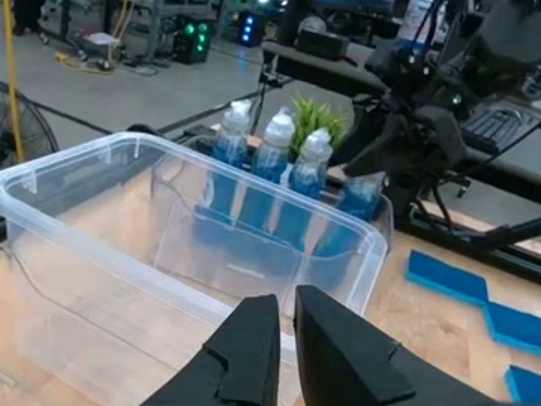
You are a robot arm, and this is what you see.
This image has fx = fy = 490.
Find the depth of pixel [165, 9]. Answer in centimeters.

463.7

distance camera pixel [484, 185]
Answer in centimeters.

114.2

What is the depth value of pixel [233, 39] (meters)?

5.734

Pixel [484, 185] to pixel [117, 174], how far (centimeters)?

94.9

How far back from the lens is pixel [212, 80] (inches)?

184.7

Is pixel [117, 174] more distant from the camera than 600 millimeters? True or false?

False

